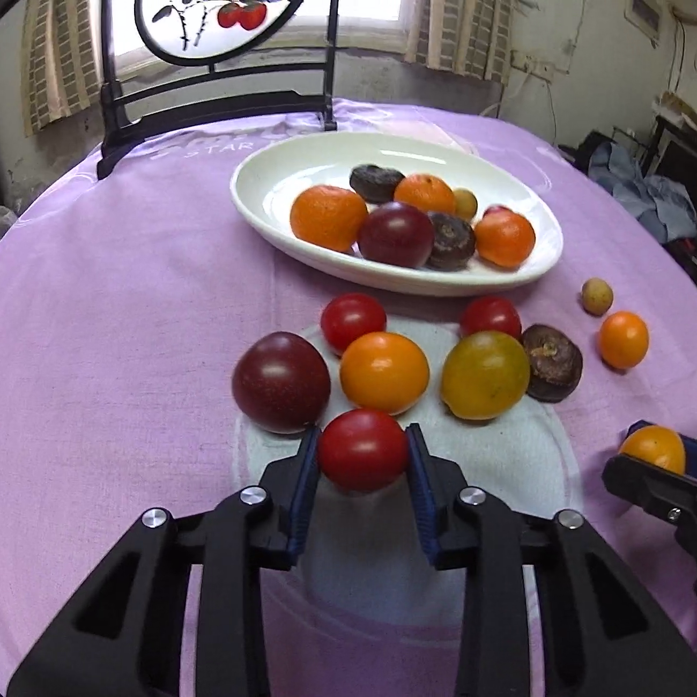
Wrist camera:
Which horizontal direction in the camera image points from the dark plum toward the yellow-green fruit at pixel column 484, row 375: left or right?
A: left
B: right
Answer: B
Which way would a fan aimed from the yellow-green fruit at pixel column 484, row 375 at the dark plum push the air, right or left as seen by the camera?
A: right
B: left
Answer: B
